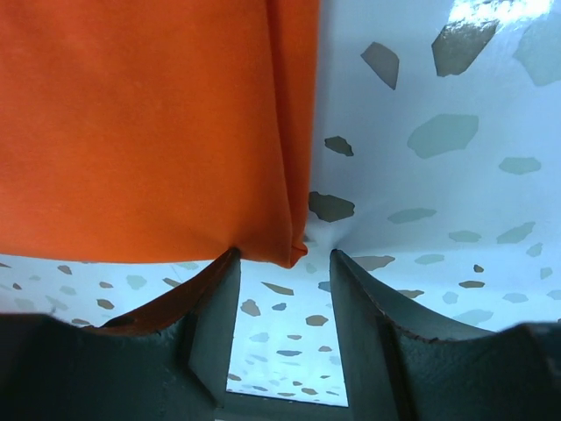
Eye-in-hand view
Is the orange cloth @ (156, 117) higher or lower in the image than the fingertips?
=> higher
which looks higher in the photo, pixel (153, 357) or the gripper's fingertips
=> the gripper's fingertips
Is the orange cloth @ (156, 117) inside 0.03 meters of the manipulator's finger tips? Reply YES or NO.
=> NO
